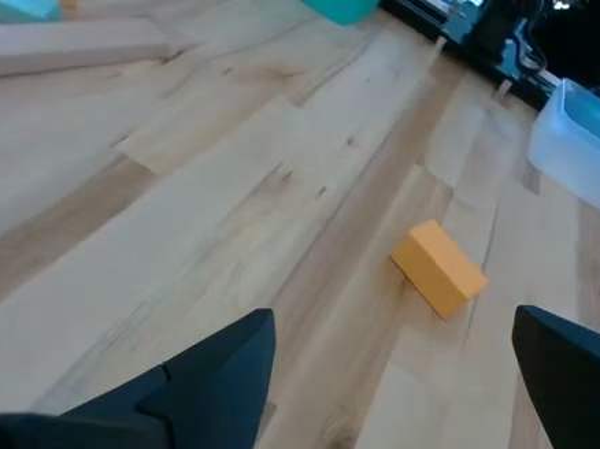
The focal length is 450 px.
In a mirror-image copy of this photo, is the pale wood block at x=26, y=48 to the right or left of the small orange block at x=447, y=278?
Right.
Turn the picture a quarter turn clockwise: would the pale wood block at x=26, y=48 be above or below the small orange block at x=447, y=278?
Above.
